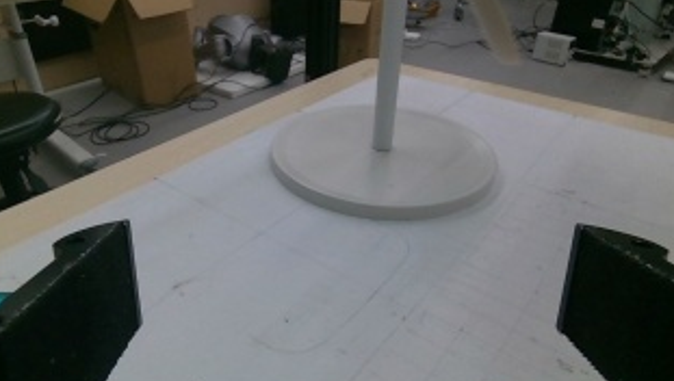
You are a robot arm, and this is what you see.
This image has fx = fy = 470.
The distance from the camera to pixel (512, 297) is 31.2 cm.
In camera coordinates, the pole at pixel (391, 46) has a depth of 40.6 cm.
Measured from the camera, pixel (662, 314) is 7.3 cm away.
distance from the pole at pixel (391, 46) to pixel (662, 314) is roughly 36.1 cm
